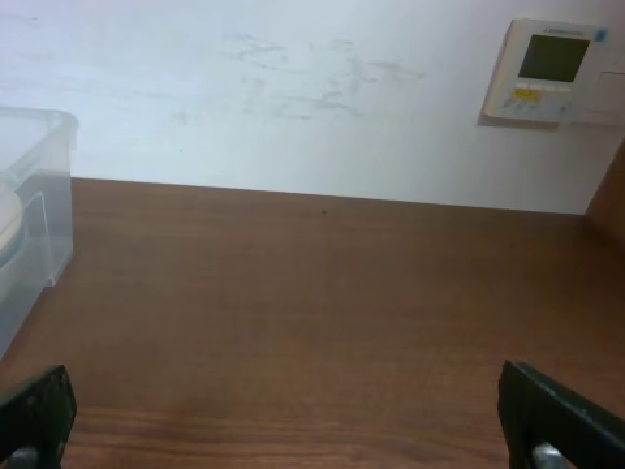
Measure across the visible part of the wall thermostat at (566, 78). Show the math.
Physical size ≈ 12.7 cm
Edges: (562, 121), (571, 25)
Apparent size = sqrt((571 - 562)^2 + (121 - 25)^2) = 96 px
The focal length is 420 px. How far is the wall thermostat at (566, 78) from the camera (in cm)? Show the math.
Distance from the camera = focal length * physical size / apparent size = 420 * 12.7 / 96 = 55.6 cm
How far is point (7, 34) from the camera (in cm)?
51.7
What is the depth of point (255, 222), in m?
0.540
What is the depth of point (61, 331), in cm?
33.8
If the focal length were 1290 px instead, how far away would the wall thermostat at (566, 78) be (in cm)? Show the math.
Distance from the camera = focal length * physical size / apparent size = 1290 * 12.7 / 96 = 170.7 cm
